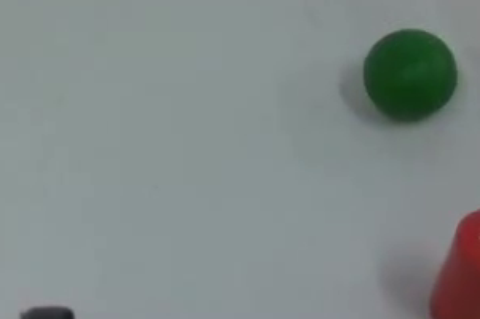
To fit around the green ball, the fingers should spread 4.4 cm.
